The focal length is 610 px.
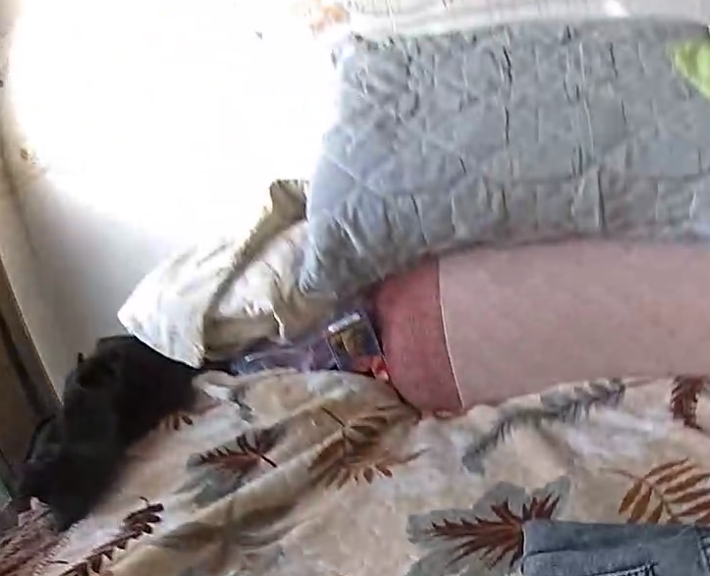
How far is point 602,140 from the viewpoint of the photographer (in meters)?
0.634

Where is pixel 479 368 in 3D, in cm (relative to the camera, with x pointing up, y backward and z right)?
(-9.6, -71.1, 15.0)

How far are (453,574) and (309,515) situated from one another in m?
0.177

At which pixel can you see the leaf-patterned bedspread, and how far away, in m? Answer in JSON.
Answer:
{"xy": [396, 511], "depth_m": 0.542}

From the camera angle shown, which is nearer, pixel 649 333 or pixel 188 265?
pixel 649 333

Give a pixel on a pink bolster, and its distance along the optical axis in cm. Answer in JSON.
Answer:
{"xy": [641, 315], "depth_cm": 64.2}

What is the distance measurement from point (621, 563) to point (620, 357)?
360mm

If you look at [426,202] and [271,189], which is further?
[271,189]

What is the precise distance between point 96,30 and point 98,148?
24.1cm

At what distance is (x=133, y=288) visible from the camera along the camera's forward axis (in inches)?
46.77

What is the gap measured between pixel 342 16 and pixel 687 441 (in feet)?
2.653

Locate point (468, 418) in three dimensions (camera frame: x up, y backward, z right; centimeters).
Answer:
(-15.1, -67.7, 13.1)

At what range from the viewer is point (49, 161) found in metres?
1.157

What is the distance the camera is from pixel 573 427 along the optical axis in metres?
0.595

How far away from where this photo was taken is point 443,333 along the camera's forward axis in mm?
727

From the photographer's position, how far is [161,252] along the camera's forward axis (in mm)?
1143

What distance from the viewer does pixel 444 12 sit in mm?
878

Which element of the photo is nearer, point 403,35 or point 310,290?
point 310,290

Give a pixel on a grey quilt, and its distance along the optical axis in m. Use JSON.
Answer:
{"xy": [523, 138], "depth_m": 0.674}

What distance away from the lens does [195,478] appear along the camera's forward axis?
0.681 meters

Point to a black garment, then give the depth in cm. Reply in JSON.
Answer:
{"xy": [101, 413], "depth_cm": 77.4}
